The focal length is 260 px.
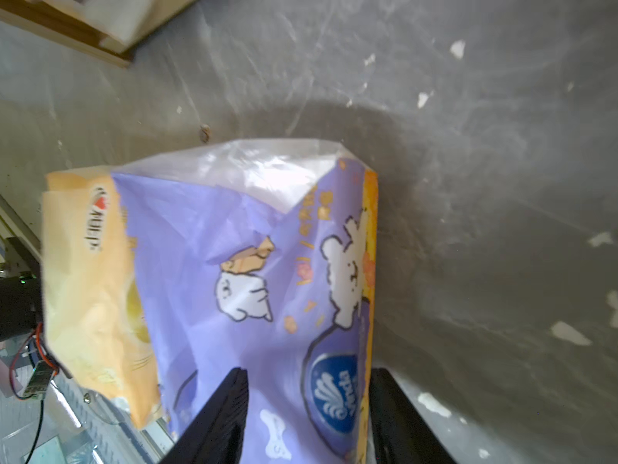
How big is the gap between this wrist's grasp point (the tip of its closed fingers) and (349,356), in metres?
0.022

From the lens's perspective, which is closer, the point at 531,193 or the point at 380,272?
the point at 531,193

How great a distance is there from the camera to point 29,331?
28.0 cm

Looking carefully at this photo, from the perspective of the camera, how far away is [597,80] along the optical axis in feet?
0.263

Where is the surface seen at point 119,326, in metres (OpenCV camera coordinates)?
(-0.092, 0.043, 0.125)

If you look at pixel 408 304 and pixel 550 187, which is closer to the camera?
pixel 550 187

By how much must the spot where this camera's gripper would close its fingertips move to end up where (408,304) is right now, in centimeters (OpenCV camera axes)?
(4.4, -2.2, 1.7)

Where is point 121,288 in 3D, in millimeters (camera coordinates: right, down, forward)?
(-90, 25, 122)

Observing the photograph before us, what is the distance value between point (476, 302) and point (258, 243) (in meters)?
0.084

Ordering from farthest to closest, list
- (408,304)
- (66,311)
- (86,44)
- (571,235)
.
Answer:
(86,44)
(66,311)
(408,304)
(571,235)

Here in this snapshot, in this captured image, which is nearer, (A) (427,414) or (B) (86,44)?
(A) (427,414)

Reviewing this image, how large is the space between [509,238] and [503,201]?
0.012 m

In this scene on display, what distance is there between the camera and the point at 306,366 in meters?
0.086

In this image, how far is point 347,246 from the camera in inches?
3.29

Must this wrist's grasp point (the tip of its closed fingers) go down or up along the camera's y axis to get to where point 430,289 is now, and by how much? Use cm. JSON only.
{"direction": "up", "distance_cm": 2.9}

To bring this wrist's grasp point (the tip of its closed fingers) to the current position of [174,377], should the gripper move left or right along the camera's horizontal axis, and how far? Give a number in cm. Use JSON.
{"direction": "left", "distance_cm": 5.4}

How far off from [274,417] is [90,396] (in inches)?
11.53

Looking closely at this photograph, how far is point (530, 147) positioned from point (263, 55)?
0.124m

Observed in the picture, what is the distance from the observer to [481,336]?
0.100 metres

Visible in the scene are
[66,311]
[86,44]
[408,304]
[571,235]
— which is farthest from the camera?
[86,44]

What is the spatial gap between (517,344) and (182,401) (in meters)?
0.130

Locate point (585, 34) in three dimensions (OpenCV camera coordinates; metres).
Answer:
(0.084, -0.056, 0.081)

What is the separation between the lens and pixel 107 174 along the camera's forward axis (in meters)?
0.128

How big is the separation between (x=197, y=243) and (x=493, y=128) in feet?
0.374

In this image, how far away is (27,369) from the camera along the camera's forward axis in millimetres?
288

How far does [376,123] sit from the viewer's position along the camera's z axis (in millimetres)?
112

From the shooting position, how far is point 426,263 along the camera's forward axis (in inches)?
4.22
